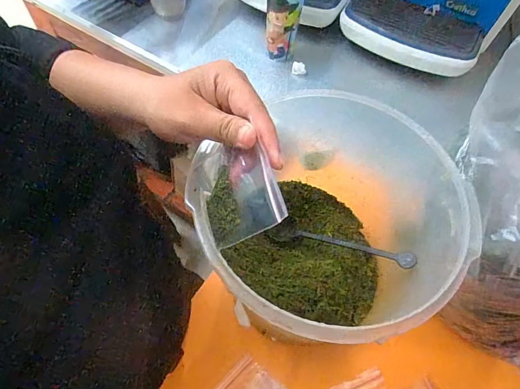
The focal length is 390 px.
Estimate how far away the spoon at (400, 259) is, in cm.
48.5
